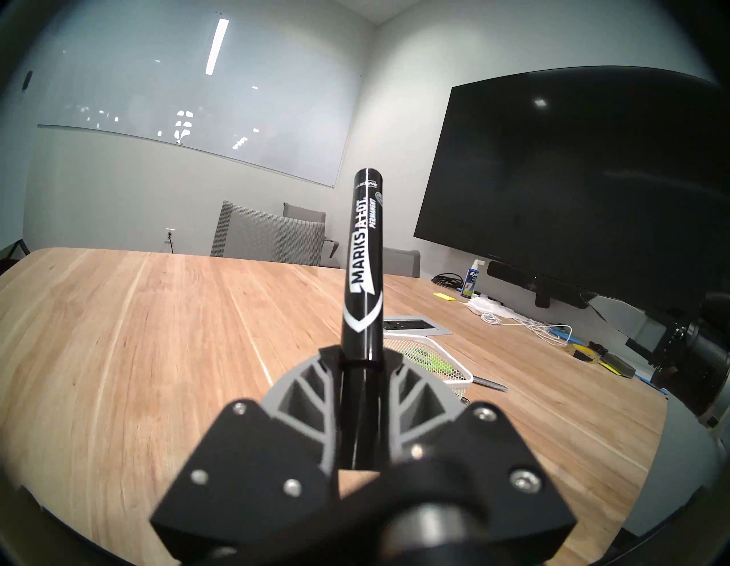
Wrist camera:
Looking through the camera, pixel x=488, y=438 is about 6.3 cm away.
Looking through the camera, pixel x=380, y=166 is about 228.0 cm away.
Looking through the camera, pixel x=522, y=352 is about 71.8 cm away.
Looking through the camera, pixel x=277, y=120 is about 237.6 cm away.
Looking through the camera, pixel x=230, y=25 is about 188.6 cm away.
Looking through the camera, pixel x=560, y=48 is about 111.4 cm away.
